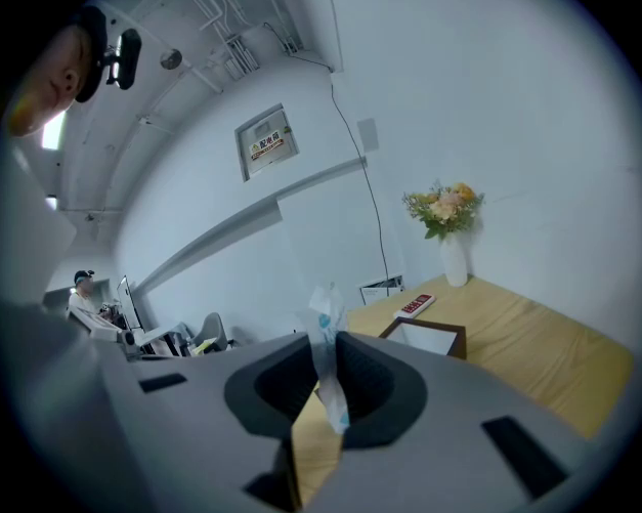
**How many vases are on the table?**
One vase

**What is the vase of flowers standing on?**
A wooden table

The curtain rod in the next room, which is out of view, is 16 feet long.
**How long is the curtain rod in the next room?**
The curtain rod in the next room is 16 feet long.

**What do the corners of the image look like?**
The corners are dark, with the view fading to black around a rounded edge.

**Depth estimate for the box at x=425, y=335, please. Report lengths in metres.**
about 0.217 m

